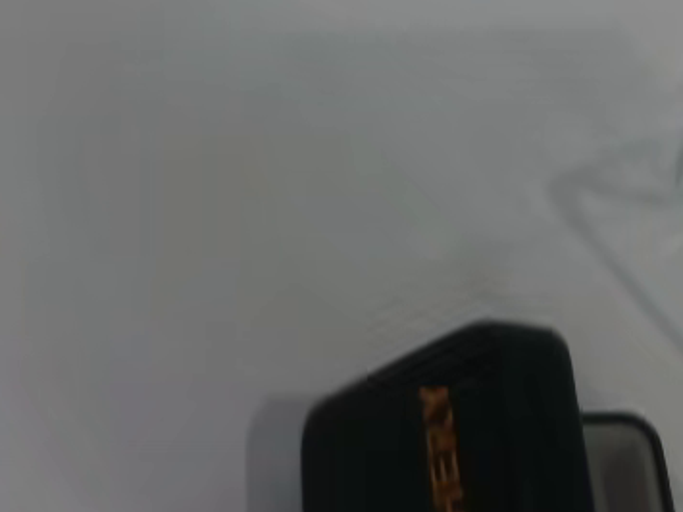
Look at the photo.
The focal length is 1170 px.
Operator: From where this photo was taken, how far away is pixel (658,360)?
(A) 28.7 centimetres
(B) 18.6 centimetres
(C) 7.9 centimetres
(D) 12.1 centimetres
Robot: (A)
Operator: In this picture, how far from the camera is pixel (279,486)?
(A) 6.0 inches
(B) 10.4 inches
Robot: (B)
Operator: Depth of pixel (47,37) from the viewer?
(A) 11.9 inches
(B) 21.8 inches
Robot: (A)
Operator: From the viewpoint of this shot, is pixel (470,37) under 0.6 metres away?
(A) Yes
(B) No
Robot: (A)
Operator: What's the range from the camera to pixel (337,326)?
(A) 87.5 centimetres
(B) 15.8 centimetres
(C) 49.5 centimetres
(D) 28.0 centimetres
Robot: (D)
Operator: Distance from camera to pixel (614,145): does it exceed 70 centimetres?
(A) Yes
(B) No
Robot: (B)
